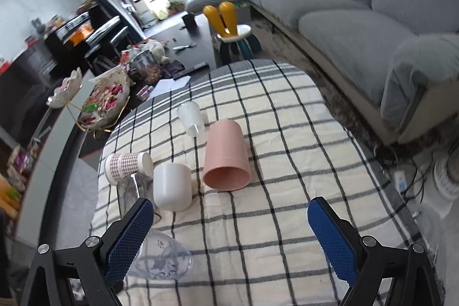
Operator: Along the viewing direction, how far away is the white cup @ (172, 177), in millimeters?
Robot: approx. 307 millimeters
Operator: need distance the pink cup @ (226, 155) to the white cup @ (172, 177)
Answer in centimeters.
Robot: approx. 9.7 centimeters
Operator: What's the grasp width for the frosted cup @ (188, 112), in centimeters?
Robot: approx. 4.3 centimeters
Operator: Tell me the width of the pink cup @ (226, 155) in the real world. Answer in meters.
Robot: approx. 0.064 meters
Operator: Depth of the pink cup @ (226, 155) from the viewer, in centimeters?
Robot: approx. 28.7 centimeters
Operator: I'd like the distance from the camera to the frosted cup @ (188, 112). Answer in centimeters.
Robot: approx. 41.2 centimeters
